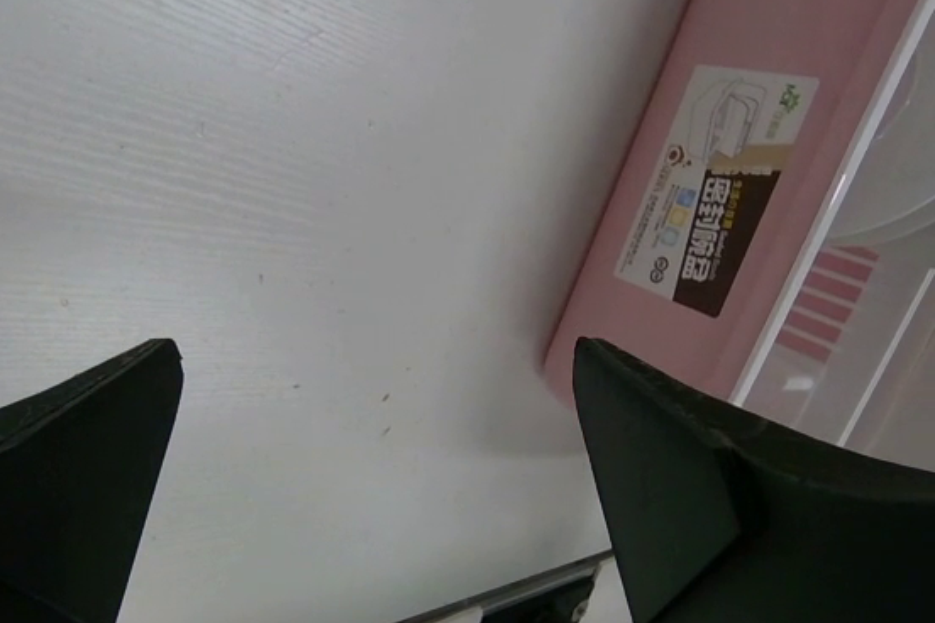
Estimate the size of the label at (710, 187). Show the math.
True size: about 14.7 cm
Endpoints: (666, 296), (758, 72)
Apparent size = sqrt((758 - 666)^2 + (296 - 72)^2) = 242 px
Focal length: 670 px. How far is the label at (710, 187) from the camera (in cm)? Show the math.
Depth = focal length * true size / apparent size = 670 * 14.7 / 242 = 40.7 cm
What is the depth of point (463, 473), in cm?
50.4
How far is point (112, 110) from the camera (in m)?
0.256
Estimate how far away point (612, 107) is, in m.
0.448
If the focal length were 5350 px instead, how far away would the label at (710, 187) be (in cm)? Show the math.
Depth = focal length * true size / apparent size = 5350 * 14.7 / 242 = 325.0 cm
